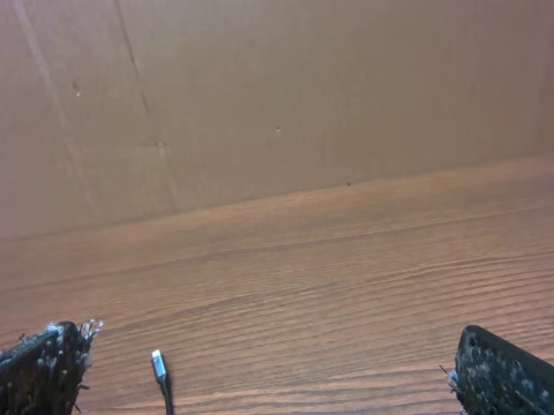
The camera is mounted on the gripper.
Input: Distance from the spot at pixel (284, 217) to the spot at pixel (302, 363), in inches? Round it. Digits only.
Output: 11
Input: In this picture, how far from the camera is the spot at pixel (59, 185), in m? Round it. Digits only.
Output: 0.63
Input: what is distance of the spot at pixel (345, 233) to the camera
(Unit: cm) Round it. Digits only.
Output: 50
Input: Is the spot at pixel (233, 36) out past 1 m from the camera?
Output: No
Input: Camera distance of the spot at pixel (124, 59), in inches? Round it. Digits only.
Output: 22
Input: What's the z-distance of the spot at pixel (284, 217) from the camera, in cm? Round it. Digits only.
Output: 57
